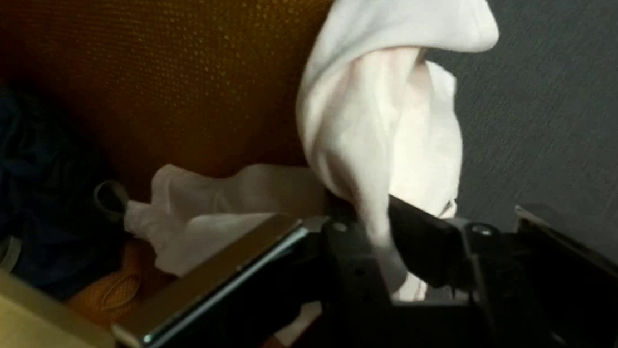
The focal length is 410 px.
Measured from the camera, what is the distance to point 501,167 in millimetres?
1298

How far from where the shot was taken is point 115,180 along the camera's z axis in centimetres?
46.1

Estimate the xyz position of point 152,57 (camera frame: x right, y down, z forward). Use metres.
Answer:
(-0.108, -0.081, 0.276)

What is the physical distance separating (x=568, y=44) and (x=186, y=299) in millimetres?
1569

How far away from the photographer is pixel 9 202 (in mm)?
419

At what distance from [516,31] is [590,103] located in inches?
14.78

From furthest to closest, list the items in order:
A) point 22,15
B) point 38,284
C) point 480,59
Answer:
point 480,59 > point 38,284 > point 22,15

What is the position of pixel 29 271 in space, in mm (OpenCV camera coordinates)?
(-294, 103, 419)

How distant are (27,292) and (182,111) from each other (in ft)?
0.49

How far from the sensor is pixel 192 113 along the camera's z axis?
11.46 inches

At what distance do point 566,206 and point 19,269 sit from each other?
150.8 cm

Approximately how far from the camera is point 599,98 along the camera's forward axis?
1394mm

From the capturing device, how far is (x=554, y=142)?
135.2 centimetres

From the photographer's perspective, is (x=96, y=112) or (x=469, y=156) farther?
(x=469, y=156)

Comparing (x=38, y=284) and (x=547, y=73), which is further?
(x=547, y=73)

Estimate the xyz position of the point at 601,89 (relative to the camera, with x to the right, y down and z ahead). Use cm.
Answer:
(96.3, -28.0, 139.2)

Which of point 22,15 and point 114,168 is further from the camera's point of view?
point 114,168

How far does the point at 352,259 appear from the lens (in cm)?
10.4

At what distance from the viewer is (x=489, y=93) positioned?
1262mm

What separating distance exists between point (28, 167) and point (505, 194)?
1274mm

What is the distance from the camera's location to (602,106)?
55.06 inches

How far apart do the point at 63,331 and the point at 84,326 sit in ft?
0.04

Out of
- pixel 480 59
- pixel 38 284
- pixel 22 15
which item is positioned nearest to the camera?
pixel 22 15
